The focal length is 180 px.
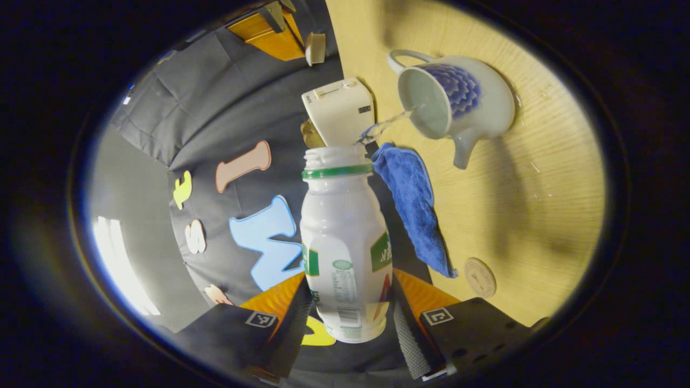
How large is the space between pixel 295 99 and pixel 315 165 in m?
0.702

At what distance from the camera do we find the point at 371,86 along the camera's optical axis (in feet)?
1.044

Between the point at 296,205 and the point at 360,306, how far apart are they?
0.525 metres

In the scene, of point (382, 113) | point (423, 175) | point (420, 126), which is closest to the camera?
point (420, 126)

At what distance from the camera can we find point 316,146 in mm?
519

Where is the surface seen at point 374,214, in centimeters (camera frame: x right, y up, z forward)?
(1.6, -1.1, 9.5)

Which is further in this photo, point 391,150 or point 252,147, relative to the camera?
point 252,147

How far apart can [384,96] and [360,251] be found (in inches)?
13.82

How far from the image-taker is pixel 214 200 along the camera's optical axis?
0.644 meters

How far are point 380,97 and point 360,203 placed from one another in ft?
1.144

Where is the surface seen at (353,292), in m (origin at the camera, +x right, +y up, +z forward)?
(0.005, -0.065, 0.090)

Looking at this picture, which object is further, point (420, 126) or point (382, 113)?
point (382, 113)

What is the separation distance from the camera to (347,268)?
0.087 metres

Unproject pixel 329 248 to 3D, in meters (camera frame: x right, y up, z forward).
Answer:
(-0.009, -0.031, 0.088)

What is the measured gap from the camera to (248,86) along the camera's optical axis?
54.2cm

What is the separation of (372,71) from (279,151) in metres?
0.466

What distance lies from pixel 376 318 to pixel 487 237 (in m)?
0.192

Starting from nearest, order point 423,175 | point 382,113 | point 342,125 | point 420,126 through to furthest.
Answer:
point 420,126 < point 423,175 < point 382,113 < point 342,125

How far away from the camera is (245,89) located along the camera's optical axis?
1.798 ft

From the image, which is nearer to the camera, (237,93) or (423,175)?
(423,175)

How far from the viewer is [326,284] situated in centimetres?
9.4

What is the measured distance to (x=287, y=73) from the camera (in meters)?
0.536

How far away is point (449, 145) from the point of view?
0.631 feet
